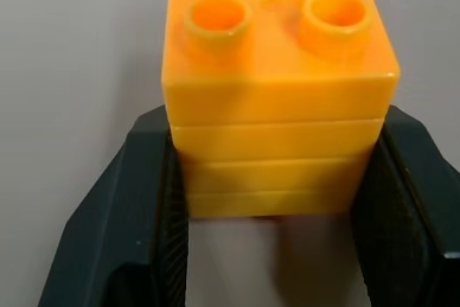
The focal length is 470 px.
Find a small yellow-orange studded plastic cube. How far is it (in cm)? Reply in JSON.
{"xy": [278, 71], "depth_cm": 6.5}
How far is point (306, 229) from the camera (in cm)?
8.8
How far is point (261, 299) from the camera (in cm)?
8.4
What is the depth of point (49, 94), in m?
0.112
